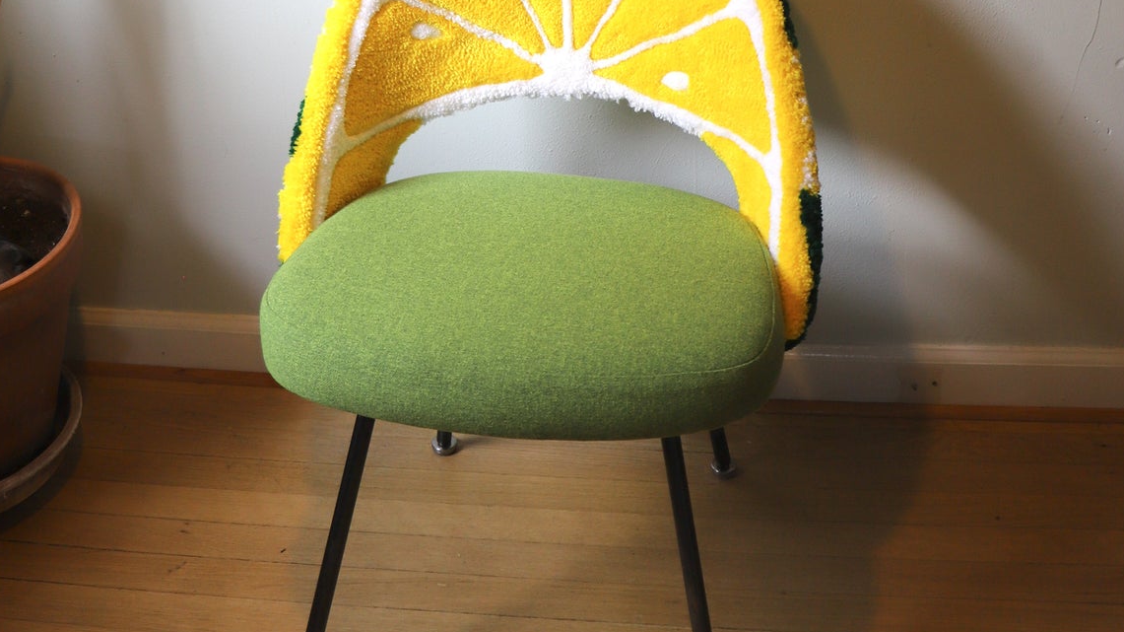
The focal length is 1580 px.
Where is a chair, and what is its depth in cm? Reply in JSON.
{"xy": [546, 241], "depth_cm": 147.2}
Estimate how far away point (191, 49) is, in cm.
185.9
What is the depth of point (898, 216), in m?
1.845
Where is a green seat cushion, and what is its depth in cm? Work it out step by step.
Location: (531, 308)
Edge pixels: (262, 304), (779, 312)
Span in pixels = sqrt((779 - 262)^2 + (312 - 304)^2) = 517 px
True span ≈ 45.2 cm
Distance = focal length * true span / span in pixels = 1580 * 45.2 / 517 = 138.1 cm
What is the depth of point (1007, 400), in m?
1.899
